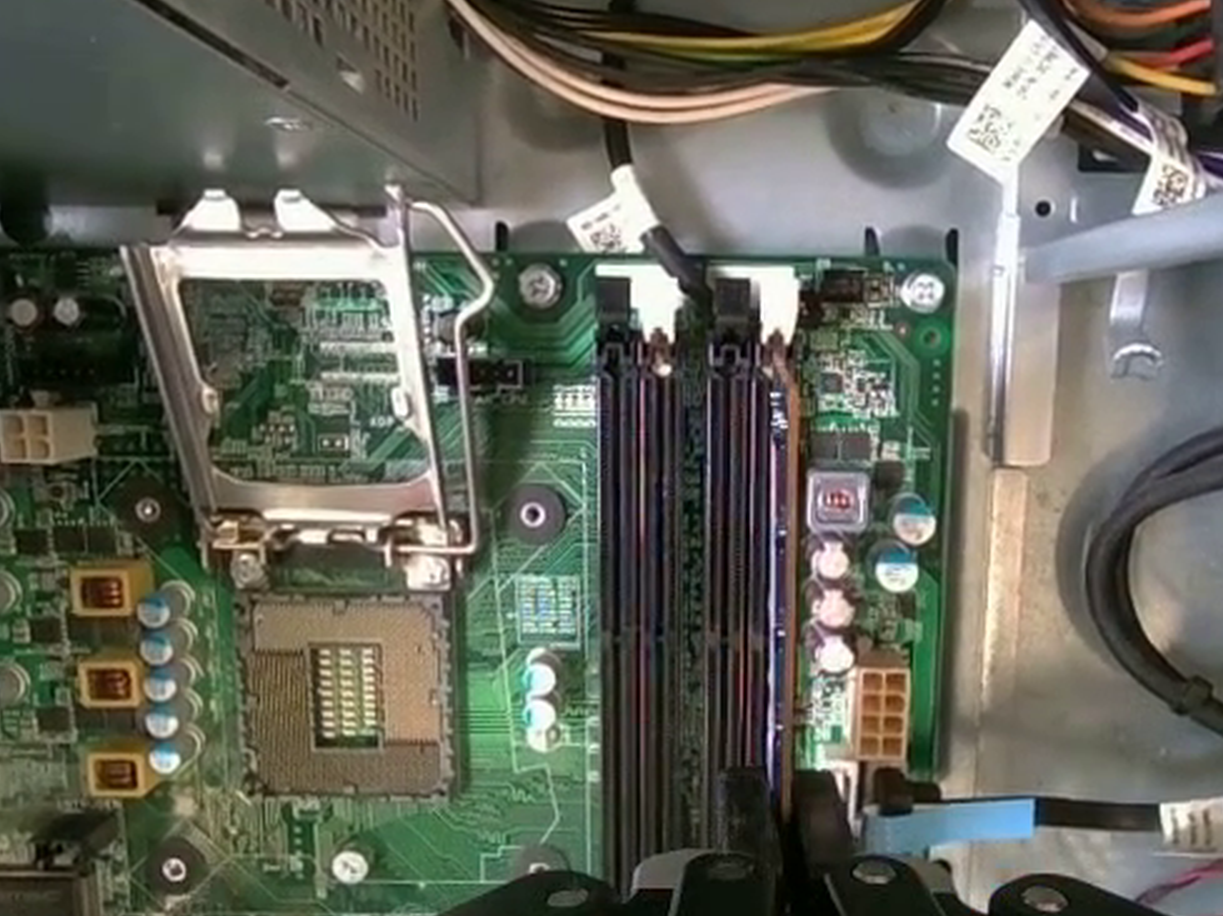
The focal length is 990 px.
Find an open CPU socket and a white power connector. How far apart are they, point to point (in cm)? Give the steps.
Open CPU socket: pixel (353, 694), depth ~ 19.6 cm
White power connector: pixel (879, 699), depth ~ 18.8 cm
Difference in the image plane ~ 10.3 cm
Depth difference = 19.6 - 18.8 = 0.8 cm
Distance = sqrt(difference in the image plane**2 + depth difference**2) = sqrt(10.3**2 + 0.8**2) = 10.3 cm
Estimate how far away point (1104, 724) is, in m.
0.217
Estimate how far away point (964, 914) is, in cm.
10.5
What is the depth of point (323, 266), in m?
0.162
